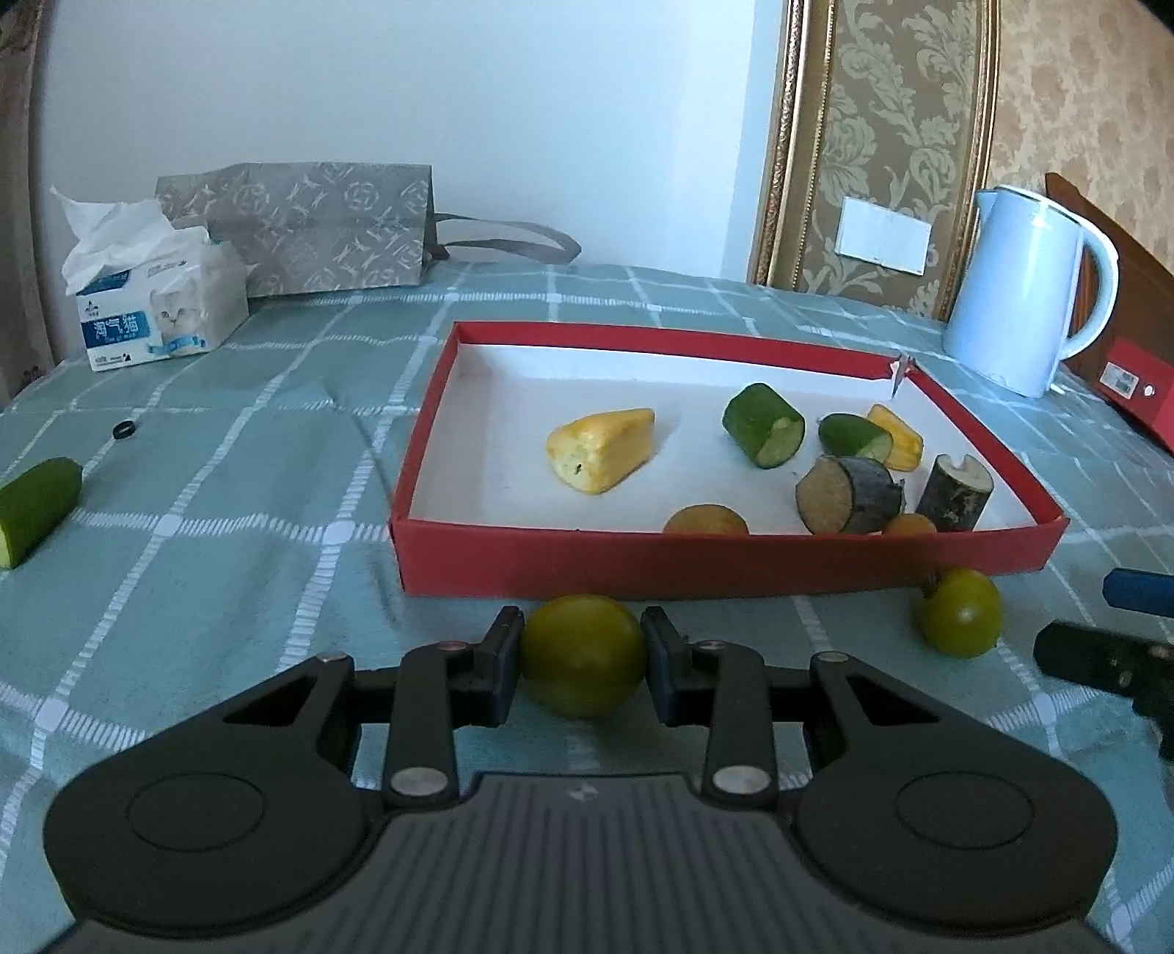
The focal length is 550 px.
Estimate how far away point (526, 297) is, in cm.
46.7
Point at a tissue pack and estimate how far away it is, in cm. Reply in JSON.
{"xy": [177, 306], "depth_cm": 30.6}
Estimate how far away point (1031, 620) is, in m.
0.185
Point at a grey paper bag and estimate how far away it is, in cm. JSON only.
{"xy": [315, 227], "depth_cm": 41.5}
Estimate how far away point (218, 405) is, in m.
0.273
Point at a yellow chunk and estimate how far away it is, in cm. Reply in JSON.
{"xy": [593, 452], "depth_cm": 22.1}
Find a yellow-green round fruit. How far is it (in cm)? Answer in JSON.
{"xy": [580, 643], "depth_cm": 12.5}
